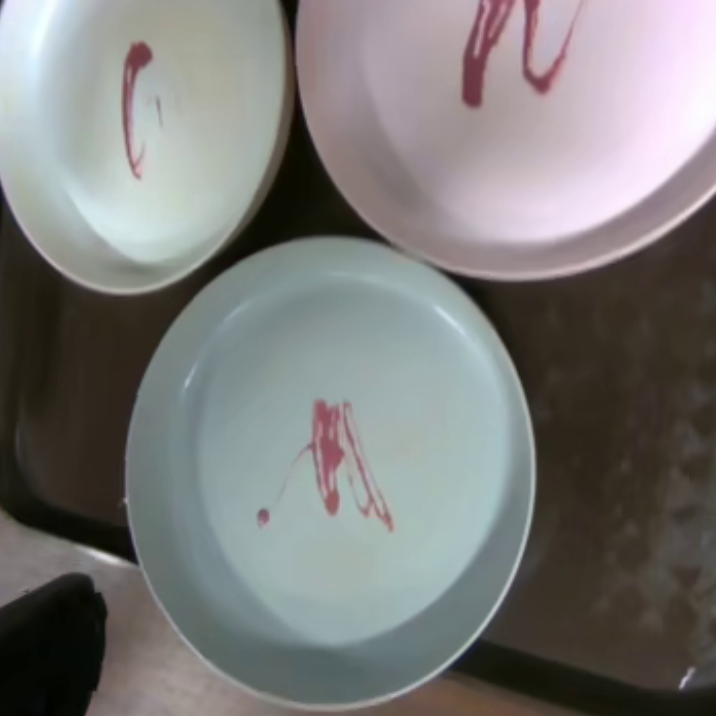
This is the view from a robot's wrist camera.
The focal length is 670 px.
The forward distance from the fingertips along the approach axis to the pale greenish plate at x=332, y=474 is 16.7 cm.
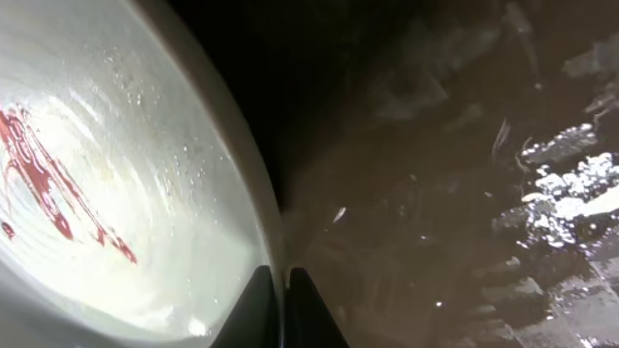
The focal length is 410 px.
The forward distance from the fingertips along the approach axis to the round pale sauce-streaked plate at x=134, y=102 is 1.8 cm.
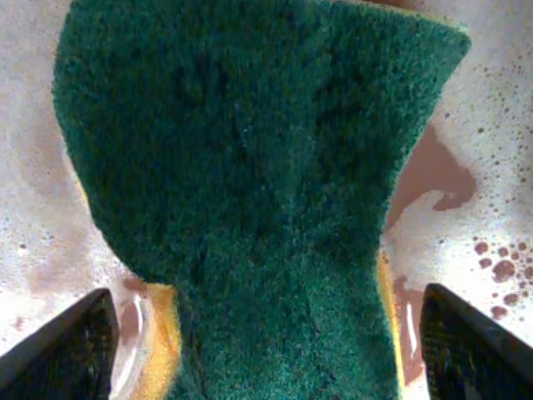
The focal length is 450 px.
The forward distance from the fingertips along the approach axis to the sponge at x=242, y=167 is 0.7 cm.
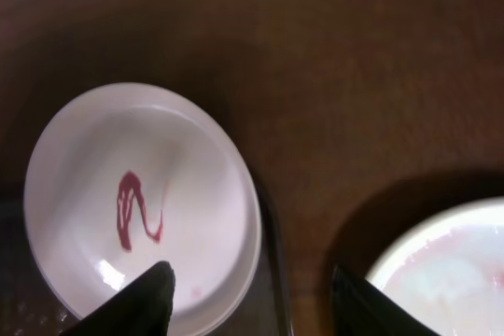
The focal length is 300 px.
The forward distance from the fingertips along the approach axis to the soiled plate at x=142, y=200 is 12.7 cm.
